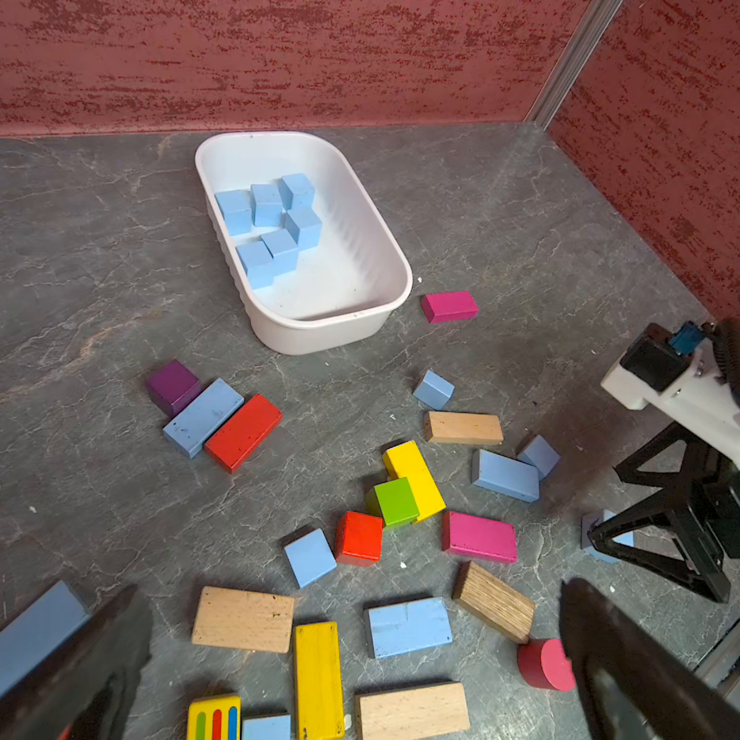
### Can you tell me whether the blue block seen at 49,620 is within 15 centimetres of the gripper's fingertips in a straight line? Return a boolean.
False

### With the blue cube seen at 234,201 as the goal, is the required motion of the blue block seen at 49,620 to the left or to the right in the image?
right

### Is the gap between the gripper fingertips and the pink block seen at 473,535 larger than 20 centimetres, measured in a straight line? Return a boolean.
True

### Does the gripper overshoot the blue cube seen at 234,201 with its fingertips when it advances 65 centimetres in its pointing direction? Return a boolean.
True

### The pink block seen at 473,535 stays where it is. Does the white tub seen at 325,304 need to be moved left or right to reach it?
right

### Would the gripper fingertips overshoot the white tub seen at 325,304 given a forward move of 24 centimetres? Return a boolean.
False

### can you tell me if the white tub seen at 325,304 is down or up from the blue block seen at 49,620 in the picture?
up

